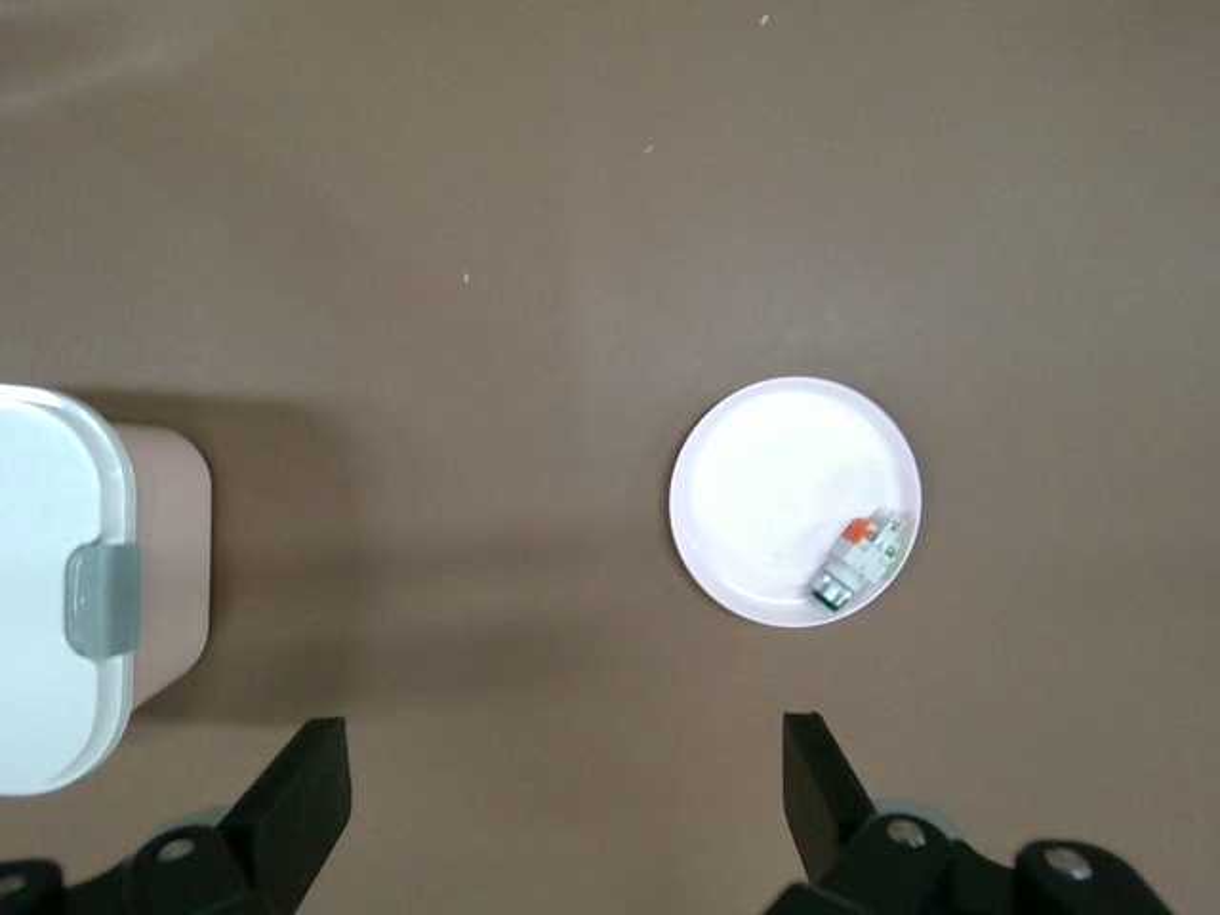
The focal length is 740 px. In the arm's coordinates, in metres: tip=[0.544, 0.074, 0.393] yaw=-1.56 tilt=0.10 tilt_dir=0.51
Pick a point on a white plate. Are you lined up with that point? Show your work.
White plate: pixel (790, 458)
Going straight down, the gripper lands at: (620, 522)
Offset right in the image ~ 0.129 m
Offset up in the image ~ 0.047 m
Image right, in the arm's axes = (cos(yaw), sin(yaw)) = (cos(-1.56), sin(-1.56)) = (0.011, -1.000)
Image up, in the arm's axes = (-sin(yaw), cos(yaw)) = (1.000, 0.011)
Move = offset right * image right + offset up * image up = 0.129 * (0.011, -1.000) + 0.047 * (1.000, 0.011) = (0.048, -0.128) m
Target = tip + move = (0.544, 0.074) + (0.048, -0.128) = (0.592, -0.054) m
Length of the move = sqrt(0.048**2 + (-0.128)**2) = 0.137 m
Lined up (within 0.02 m)? 0.137 >= 0.02, so no
